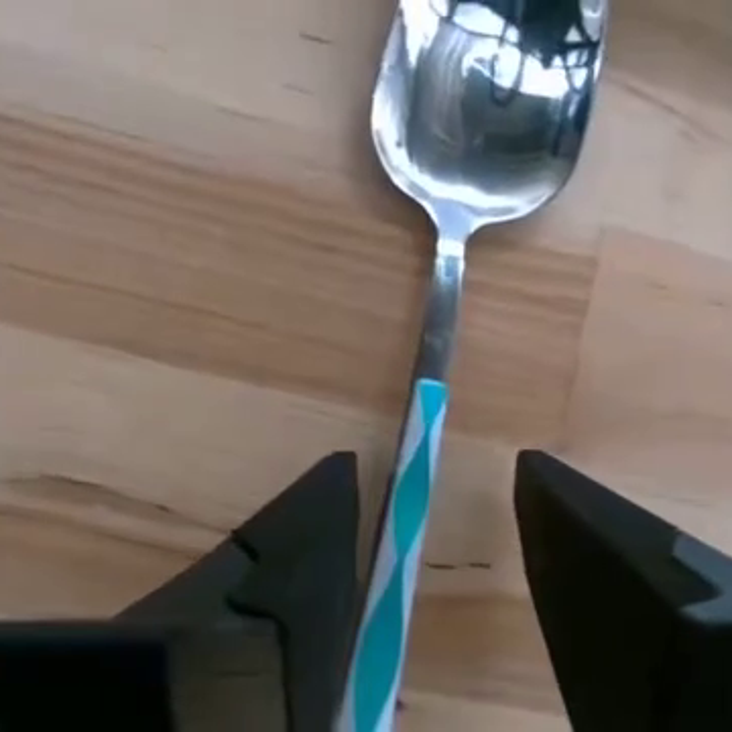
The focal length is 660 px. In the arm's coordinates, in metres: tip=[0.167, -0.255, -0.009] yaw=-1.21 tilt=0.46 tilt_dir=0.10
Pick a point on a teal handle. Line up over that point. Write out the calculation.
Teal handle: pixel (389, 562)
Where the gripper would land: (436, 479)
Gap right in the picture ~ -0.008 m
Gap up in the picture ~ -0.014 m
Picture right, in the arm's axes = (cos(yaw), sin(yaw)) = (cos(-1.21), sin(-1.21)) = (0.353, -0.936)
Picture up, in the arm's axes = (-sin(yaw), cos(yaw)) = (0.936, 0.353)
Move = gap right * picture right + gap up * picture up = -0.008 * (0.353, -0.936) + (-0.014) * (0.936, 0.353) = (-0.016, 0.003) m
New position = tip + move = (0.167, -0.255) + (-0.016, 0.003) = (0.151, -0.252) m
Length of the move = sqrt((-0.016)**2 + 0.003**2) = 0.016 m
Already lined up (within 0.02 m)? 0.016 < 0.02, so yes
